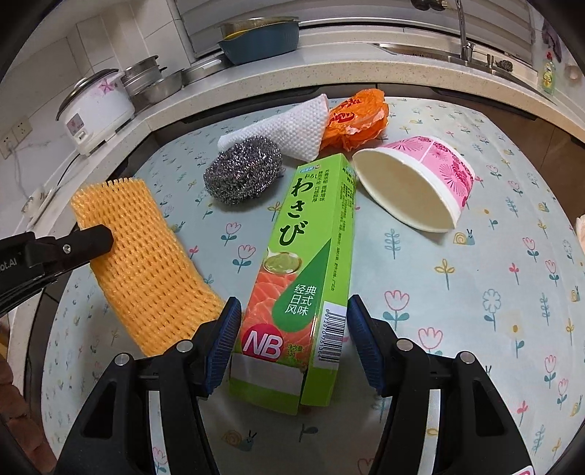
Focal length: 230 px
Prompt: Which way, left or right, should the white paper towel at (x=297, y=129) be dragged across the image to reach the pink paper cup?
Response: right

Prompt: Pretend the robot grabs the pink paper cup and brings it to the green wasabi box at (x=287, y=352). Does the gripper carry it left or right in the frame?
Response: left

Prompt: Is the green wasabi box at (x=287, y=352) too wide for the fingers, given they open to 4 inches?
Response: no

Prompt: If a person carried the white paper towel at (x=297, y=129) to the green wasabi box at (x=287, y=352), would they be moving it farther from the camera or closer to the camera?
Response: closer

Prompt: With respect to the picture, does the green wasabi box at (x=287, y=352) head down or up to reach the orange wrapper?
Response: up

